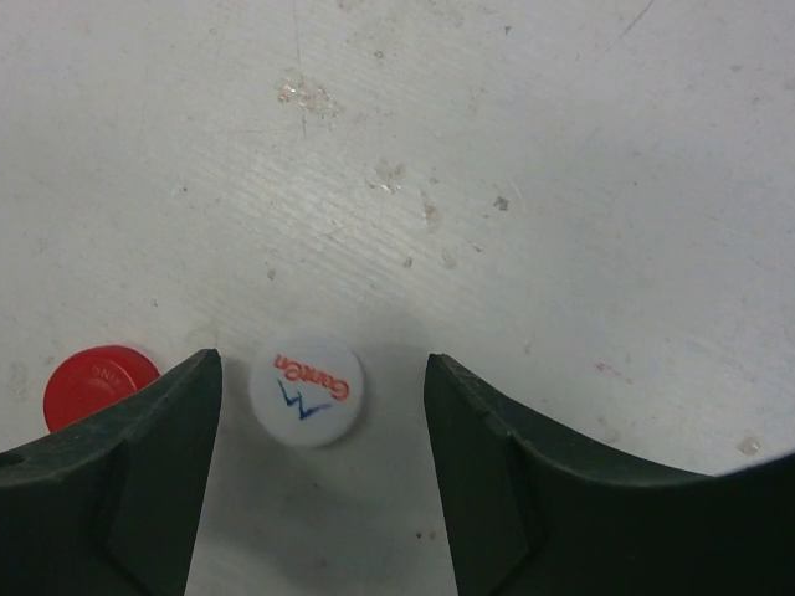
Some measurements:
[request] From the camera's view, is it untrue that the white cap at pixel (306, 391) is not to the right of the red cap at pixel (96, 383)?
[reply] Yes
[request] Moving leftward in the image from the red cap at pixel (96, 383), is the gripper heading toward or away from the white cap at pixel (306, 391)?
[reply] Away from
